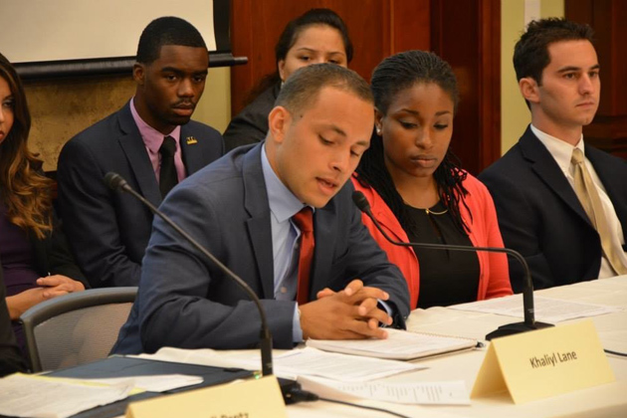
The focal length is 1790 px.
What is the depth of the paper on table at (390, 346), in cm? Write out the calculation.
Opposite edges: (305, 344), (476, 344)
Actual size ≈ 35.9 cm
Size in the image = 476 − 305 = 171 px
Depth = focal length × actual size / size in the image = 1790 × 35.9 / 171 = 375.8 cm
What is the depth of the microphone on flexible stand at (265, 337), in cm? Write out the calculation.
Opposite edges: (108, 172), (272, 373)
Actual size ≈ 46.0 cm
Size in the image = √((272 − 108)² + (373 − 172)²) = 259 px
Depth = focal length × actual size / size in the image = 1790 × 46.0 / 259 = 317.9 cm
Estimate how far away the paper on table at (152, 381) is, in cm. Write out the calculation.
Opposite edges: (89, 381), (201, 377)
Actual size ≈ 19.5 cm
Size in the image = √((201 − 89)² + (381 − 377)²) = 112 px
Depth = focal length × actual size / size in the image = 1790 × 19.5 / 112 = 311.7 cm
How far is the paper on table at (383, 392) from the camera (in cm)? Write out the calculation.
Opposite edges: (304, 389), (469, 393)
Actual size ≈ 28.6 cm
Size in the image = √((469 − 304)² + (393 − 389)²) = 165 px
Depth = focal length × actual size / size in the image = 1790 × 28.6 / 165 = 310.3 cm
